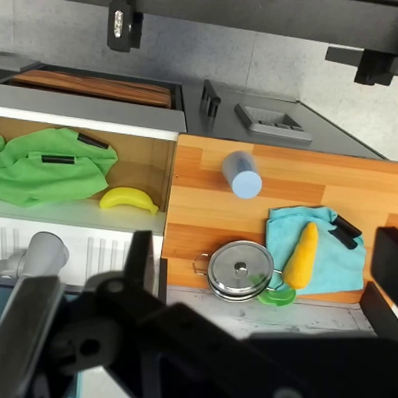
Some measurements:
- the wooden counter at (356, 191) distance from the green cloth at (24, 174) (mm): 508
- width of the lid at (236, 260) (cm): 10.1
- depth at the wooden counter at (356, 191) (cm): 59.2
